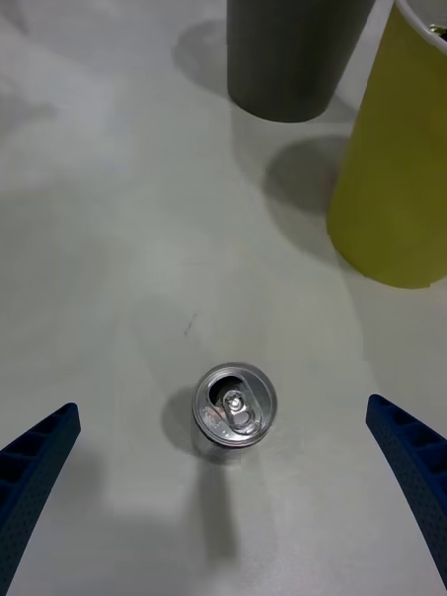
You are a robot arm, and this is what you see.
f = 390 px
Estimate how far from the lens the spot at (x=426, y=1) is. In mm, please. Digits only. 323
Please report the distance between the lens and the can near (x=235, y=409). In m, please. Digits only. 0.234
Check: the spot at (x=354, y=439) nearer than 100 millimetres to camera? No.
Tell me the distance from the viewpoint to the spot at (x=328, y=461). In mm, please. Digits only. 320
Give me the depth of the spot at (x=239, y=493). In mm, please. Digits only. 301
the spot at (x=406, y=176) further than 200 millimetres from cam Yes.
